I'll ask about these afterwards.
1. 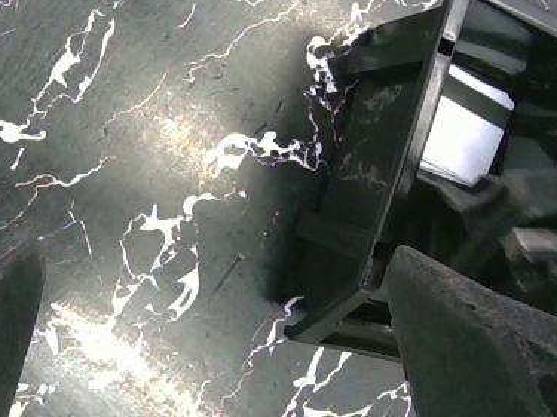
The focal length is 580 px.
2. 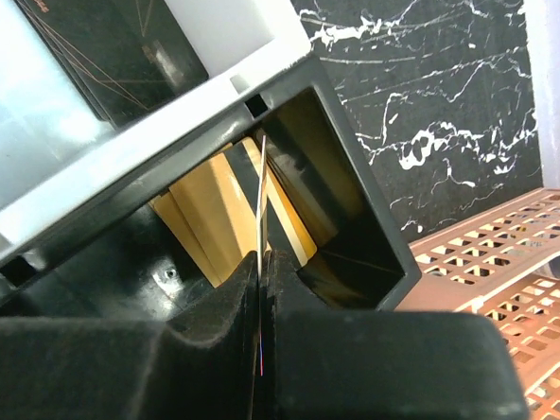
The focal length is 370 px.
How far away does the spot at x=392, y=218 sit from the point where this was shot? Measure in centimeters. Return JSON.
{"answer_cm": 17.3}

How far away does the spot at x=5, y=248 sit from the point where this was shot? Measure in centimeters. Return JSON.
{"answer_cm": 10.0}

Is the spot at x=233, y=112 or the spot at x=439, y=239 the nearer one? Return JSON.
{"answer": "spot at x=233, y=112"}

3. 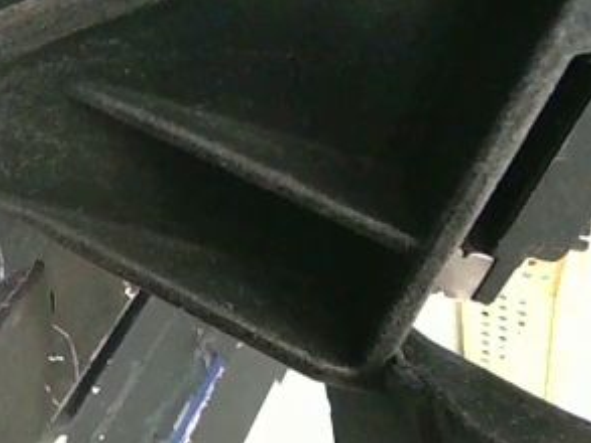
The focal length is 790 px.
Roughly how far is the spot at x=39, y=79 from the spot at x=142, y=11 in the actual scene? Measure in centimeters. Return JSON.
{"answer_cm": 1.7}

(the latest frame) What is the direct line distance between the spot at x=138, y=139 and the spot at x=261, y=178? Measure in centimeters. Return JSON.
{"answer_cm": 1.7}

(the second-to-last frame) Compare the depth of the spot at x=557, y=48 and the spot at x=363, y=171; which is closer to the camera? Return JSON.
{"answer": "spot at x=363, y=171"}

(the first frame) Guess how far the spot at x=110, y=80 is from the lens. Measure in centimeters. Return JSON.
{"answer_cm": 27.3}

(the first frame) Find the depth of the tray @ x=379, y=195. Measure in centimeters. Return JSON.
{"answer_cm": 26.0}

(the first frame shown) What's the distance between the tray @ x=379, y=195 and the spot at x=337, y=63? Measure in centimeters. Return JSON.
{"answer_cm": 9.2}

